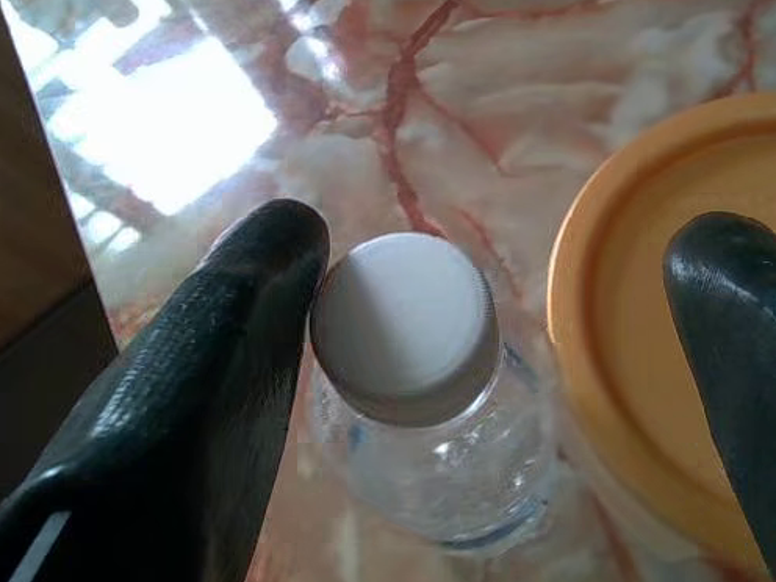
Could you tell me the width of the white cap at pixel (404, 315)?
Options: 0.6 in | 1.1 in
1.1 in
